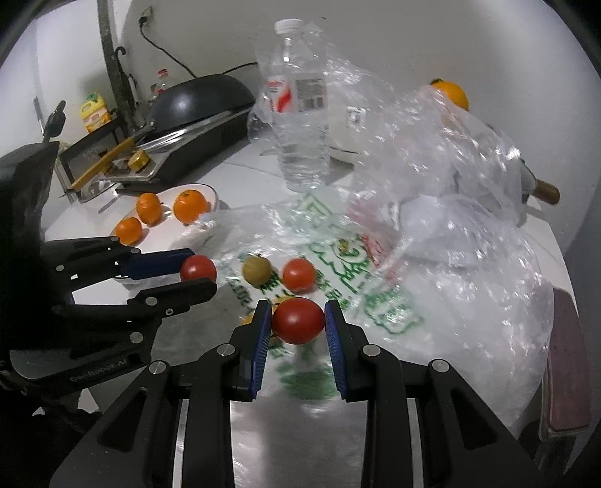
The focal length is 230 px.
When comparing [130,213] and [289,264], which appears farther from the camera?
[130,213]

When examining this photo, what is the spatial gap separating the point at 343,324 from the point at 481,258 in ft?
0.382

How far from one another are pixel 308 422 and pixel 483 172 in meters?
0.203

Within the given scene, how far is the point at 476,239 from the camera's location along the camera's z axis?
128 millimetres

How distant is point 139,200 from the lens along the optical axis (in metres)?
0.265

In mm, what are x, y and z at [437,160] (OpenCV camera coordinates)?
(112, -68, 151)

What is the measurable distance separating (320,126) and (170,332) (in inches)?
10.49

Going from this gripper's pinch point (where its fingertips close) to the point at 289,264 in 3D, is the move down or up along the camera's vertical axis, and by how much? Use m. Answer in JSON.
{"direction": "up", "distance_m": 0.021}

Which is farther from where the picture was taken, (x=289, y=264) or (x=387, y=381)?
(x=289, y=264)

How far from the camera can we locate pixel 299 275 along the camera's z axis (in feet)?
0.588

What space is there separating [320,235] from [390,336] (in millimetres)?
113

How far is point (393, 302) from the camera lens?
16.7 cm

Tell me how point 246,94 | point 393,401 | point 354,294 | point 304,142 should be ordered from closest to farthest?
point 393,401
point 354,294
point 304,142
point 246,94

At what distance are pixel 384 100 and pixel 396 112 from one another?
14.0 centimetres

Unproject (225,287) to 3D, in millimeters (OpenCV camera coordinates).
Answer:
(-66, 39, 204)

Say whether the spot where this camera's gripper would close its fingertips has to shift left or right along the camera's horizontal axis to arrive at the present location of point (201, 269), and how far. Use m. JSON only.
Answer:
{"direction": "left", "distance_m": 0.067}

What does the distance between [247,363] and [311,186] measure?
0.842 ft

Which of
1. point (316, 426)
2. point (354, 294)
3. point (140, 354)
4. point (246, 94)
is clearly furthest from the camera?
point (246, 94)

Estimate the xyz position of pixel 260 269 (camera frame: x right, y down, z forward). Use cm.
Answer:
(-3.1, 2.0, 19.1)

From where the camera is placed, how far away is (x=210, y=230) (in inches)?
7.83

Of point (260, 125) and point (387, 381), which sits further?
point (260, 125)

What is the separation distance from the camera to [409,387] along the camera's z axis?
62 mm

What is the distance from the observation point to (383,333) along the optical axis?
0.499 ft

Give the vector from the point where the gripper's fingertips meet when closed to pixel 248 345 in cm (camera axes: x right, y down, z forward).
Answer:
(-2.0, 0.2, -4.7)

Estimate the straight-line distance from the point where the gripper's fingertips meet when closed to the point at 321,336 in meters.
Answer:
0.047

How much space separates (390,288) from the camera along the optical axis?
0.562ft

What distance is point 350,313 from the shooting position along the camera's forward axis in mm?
170
